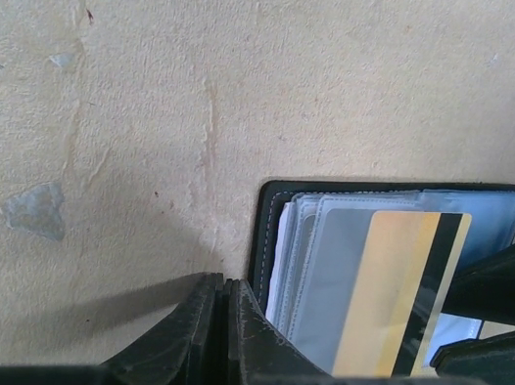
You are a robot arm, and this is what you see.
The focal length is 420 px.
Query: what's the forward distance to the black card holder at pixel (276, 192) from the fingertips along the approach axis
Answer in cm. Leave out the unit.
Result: 2.5
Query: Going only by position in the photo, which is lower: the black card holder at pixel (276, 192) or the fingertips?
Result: the fingertips
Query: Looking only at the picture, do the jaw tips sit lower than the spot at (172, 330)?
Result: no
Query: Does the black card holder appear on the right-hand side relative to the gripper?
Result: yes
